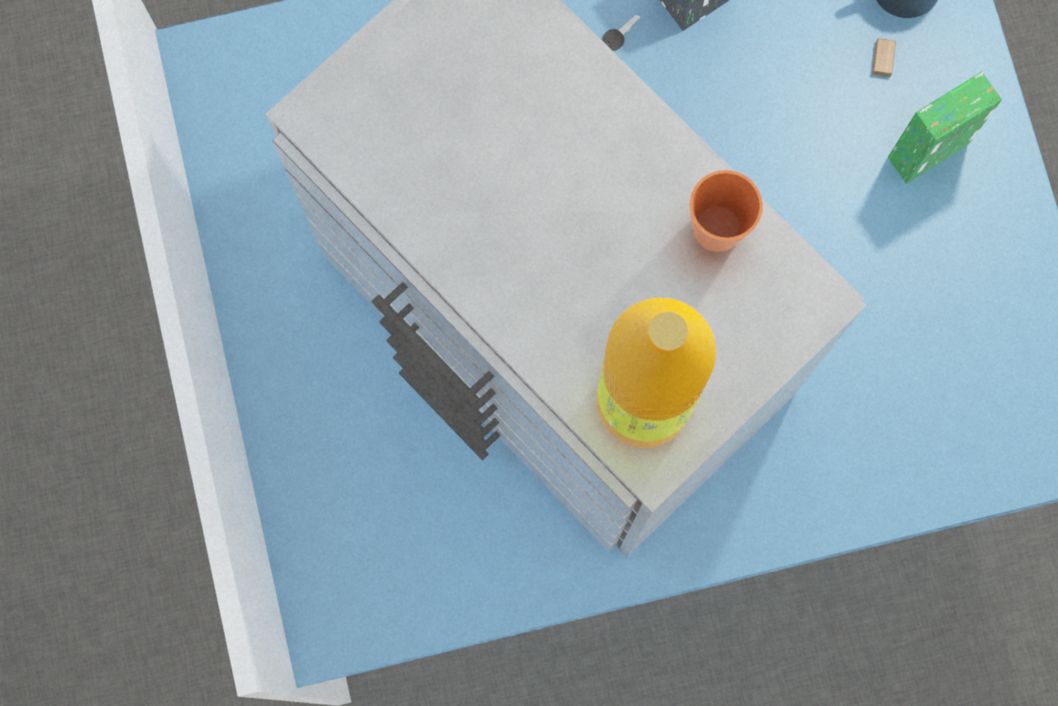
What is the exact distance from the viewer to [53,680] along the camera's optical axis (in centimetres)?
277.5

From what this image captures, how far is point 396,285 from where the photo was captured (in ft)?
6.113

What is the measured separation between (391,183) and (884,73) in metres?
0.782

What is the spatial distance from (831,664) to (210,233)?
1159mm

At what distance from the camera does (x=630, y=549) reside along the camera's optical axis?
6.799 ft

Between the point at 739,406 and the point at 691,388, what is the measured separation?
0.826ft

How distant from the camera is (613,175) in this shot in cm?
176.4

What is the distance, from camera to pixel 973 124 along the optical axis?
213.9 centimetres

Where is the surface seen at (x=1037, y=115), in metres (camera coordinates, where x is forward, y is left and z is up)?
(2.943, -0.802, 0.374)

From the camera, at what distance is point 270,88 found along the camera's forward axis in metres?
2.282

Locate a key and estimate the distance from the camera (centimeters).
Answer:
[617,35], 229.1 centimeters

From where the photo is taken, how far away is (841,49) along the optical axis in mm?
2291

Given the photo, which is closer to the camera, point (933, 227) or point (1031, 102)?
point (933, 227)

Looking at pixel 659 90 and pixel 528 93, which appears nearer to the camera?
pixel 528 93

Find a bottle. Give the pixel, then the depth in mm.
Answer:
[654,371], 1454 mm

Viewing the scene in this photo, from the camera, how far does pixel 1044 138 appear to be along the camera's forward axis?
2.936 m

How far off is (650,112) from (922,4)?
63.2 centimetres

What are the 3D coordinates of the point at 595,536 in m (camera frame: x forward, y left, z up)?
(2.149, -0.077, -0.212)

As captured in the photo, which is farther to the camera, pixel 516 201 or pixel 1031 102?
pixel 1031 102
